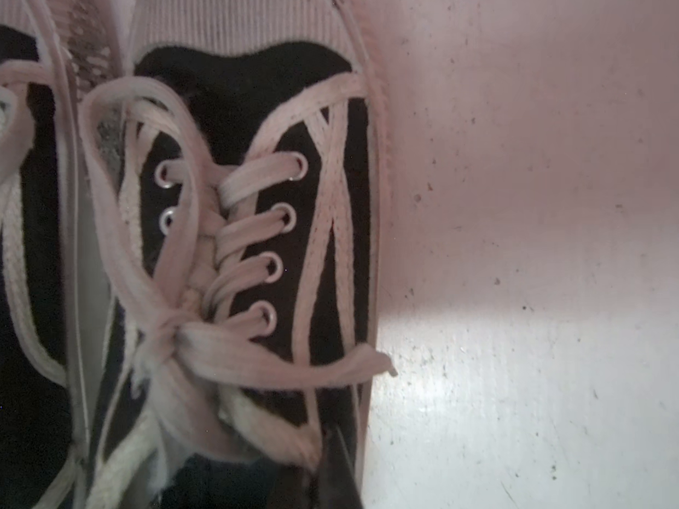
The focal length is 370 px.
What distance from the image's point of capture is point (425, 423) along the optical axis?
16.7 cm

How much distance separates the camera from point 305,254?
0.349 feet

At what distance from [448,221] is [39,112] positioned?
15.2 centimetres

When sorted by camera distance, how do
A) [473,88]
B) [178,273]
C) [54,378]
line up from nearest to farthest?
[178,273] → [54,378] → [473,88]

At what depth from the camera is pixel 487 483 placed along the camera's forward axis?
16.9 cm

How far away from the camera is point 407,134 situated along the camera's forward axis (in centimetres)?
14.8

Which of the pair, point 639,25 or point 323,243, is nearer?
point 323,243

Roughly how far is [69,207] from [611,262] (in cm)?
20.5

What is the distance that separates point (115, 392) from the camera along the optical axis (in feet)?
0.333

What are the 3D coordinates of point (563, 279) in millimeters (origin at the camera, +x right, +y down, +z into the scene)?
(89, 9, 153)

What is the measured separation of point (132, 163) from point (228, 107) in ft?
0.115

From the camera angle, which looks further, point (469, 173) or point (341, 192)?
point (469, 173)

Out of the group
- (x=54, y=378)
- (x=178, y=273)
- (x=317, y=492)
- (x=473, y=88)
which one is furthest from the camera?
(x=473, y=88)

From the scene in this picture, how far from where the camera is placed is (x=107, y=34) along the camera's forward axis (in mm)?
146

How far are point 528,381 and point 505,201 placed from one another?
7.1 centimetres

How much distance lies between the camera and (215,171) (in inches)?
4.27

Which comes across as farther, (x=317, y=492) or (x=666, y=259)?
(x=666, y=259)

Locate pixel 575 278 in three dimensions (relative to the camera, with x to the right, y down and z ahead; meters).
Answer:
(0.094, 0.009, 0.152)

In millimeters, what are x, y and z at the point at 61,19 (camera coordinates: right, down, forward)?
(-100, -79, 123)

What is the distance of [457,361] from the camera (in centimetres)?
16.2

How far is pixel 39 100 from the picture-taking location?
11.6 cm

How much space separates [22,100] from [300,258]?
10.1 centimetres

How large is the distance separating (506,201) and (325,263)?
0.085 metres
